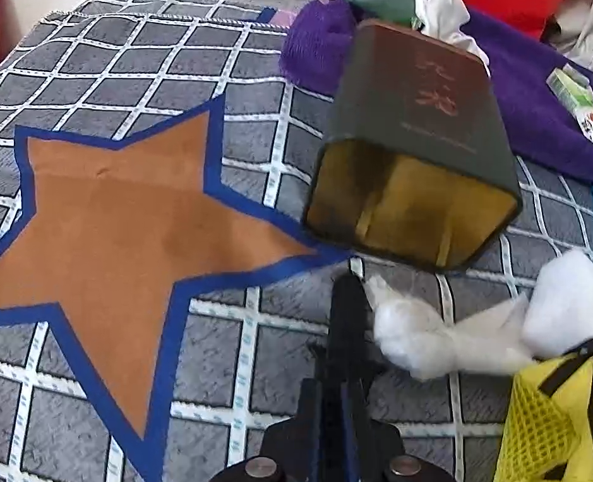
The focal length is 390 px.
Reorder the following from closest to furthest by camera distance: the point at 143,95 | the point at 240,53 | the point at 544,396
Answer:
the point at 544,396 → the point at 143,95 → the point at 240,53

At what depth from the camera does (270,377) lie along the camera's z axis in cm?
13.3

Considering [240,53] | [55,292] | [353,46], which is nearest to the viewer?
[55,292]

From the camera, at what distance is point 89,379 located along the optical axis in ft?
0.40

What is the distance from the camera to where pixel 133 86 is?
0.22 meters

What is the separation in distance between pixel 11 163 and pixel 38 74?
0.10 m

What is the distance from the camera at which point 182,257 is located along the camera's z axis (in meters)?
0.16

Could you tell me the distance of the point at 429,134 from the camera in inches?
5.21

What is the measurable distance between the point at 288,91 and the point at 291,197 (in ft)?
0.28

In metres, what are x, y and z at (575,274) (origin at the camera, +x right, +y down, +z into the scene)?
(0.128, 0.012, 0.146)

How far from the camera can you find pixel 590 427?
0.11m

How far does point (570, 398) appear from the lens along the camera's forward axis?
0.361 feet

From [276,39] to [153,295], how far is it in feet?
0.71

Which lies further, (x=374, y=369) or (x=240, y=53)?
(x=240, y=53)

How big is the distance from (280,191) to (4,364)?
0.478 ft

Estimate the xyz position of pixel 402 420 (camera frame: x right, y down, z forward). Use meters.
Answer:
(0.039, 0.067, 0.131)

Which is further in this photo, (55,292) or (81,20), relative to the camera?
(81,20)

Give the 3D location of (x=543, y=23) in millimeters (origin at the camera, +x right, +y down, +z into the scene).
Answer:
(271, -264, 329)

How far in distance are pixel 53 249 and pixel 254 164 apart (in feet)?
0.34

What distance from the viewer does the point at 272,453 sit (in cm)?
7.7

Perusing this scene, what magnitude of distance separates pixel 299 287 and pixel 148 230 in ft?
0.23

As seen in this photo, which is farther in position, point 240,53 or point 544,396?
point 240,53

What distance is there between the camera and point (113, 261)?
0.15 meters
